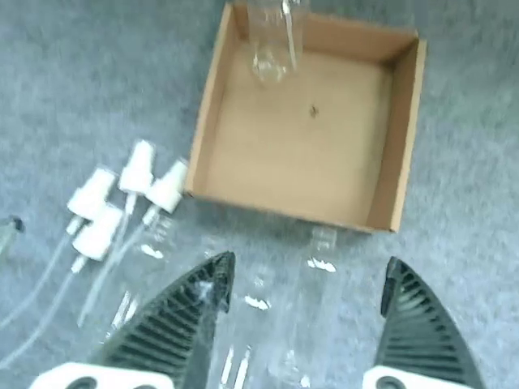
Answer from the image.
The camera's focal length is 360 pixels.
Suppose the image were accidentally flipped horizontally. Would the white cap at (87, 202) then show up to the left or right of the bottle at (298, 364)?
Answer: Right.
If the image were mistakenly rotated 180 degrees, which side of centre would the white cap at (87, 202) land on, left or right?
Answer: Right.
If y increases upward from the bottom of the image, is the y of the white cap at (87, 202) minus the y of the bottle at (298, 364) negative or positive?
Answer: Positive.
